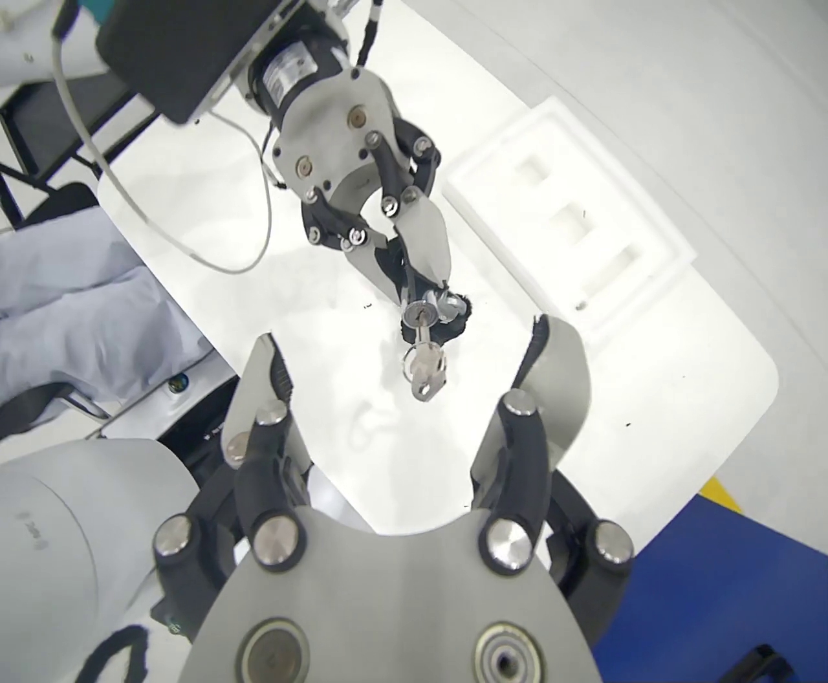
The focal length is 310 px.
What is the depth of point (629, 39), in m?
1.121
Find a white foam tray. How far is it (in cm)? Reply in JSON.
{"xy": [553, 205], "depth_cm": 43.3}
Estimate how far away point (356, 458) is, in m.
0.439
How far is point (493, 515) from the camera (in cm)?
6.3
